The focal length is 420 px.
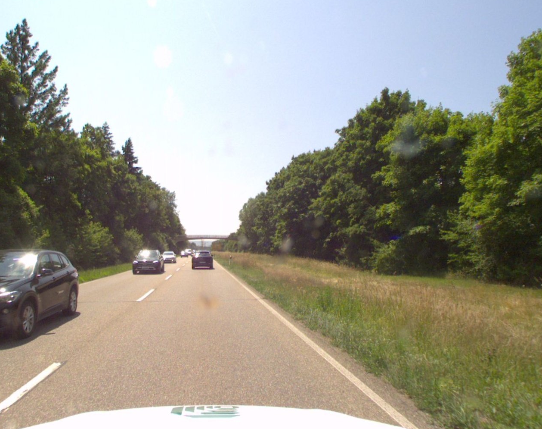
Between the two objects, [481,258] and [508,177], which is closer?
[508,177]

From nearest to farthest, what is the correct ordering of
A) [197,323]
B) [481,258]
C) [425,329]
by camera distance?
[425,329], [197,323], [481,258]

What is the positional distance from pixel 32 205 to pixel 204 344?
22450 millimetres

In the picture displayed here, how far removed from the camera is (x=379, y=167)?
40.3 metres

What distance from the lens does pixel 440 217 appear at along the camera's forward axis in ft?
104

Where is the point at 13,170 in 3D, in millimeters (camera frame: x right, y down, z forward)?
(-14268, -2468, 21242)

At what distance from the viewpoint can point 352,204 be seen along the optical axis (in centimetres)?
3895

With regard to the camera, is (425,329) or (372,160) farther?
(372,160)

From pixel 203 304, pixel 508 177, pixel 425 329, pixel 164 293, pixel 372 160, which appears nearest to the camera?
pixel 425 329

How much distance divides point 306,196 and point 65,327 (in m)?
47.5

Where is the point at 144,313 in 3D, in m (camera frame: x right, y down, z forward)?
(-3.15, 2.39, 9.72)

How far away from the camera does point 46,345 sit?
6.22 metres

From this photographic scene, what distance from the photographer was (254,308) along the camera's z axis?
10.7 meters

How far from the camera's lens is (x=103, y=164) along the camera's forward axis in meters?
43.0

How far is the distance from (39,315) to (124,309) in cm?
325

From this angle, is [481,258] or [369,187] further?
[369,187]

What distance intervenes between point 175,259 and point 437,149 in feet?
107

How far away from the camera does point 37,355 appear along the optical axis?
554cm

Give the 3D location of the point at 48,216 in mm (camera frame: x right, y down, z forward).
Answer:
(-17943, 77, 31060)

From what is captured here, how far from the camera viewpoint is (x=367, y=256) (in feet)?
130

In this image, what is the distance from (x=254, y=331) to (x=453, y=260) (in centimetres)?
2467

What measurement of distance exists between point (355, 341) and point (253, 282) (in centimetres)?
1220

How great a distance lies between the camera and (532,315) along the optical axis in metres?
12.9
